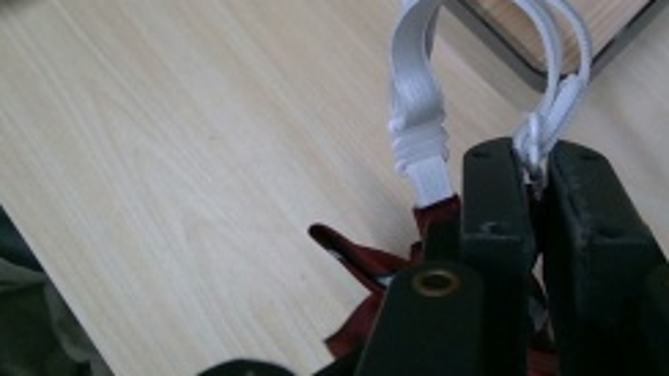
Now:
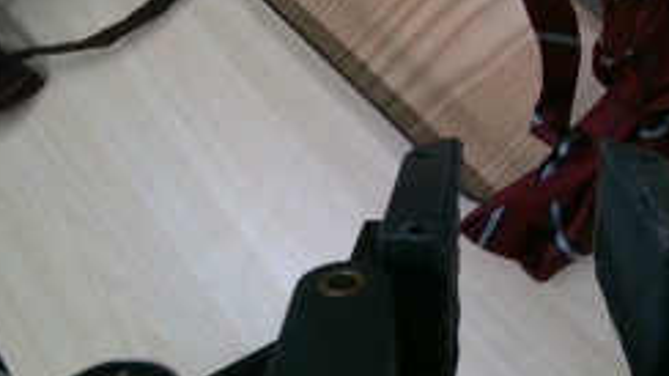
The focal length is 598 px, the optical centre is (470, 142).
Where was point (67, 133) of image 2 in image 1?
[92, 10]
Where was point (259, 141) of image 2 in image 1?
[305, 24]
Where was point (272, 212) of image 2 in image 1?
[320, 94]
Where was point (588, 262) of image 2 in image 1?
hidden
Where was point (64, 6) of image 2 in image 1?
out of view
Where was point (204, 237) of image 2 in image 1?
[246, 117]
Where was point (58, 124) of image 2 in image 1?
[82, 1]
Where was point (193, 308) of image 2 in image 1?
[234, 186]
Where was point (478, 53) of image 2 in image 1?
out of view
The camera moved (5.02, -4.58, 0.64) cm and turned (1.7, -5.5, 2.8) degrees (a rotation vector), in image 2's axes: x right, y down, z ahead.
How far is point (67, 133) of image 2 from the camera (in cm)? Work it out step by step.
In image 1: (92, 10)
Lens distortion: small
Without the rotation = (92, 10) rotated by (-1.7, 5.5, -2.8) degrees = (165, 51)
Shift in x = 165 - 67 = 98 px
Pixels from centre = 165 - 470 = -305 px
Depth = (focal length × move right - pixels from centre × move ahead) / shift = (598 × 5.02 - (-305) × 0.64) / 98 = (3001.96 - (-195.2)) / 98 = 3197.16 / 98 = 32.6 cm
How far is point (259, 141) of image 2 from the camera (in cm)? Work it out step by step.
In image 1: (305, 24)
Lens distortion: small
Without the rotation = (305, 24) rotated by (-1.7, 5.5, -2.8) degrees = (361, 51)
Shift in x = 361 - 259 = 102 px
Pixels from centre = 361 - 470 = -109 px
Depth = (focal length × move right - pixels from centre × move ahead) / shift = (598 × 5.02 - (-109) × 0.64) / 102 = (3001.96 - (-69.76)) / 102 = 3071.72 / 102 = 30.1 cm
